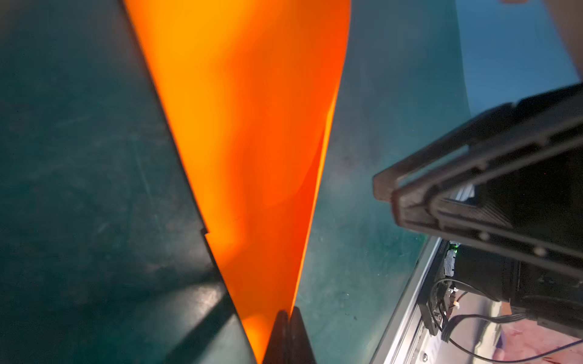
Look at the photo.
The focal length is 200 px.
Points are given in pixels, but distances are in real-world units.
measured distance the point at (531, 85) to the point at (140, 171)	0.53 m
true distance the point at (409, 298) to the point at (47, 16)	0.32 m
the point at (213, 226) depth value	0.10 m
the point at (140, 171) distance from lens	0.08 m
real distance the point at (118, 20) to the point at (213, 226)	0.08 m
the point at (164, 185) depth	0.09 m
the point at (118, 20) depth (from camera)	0.07 m
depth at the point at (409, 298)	0.23 m
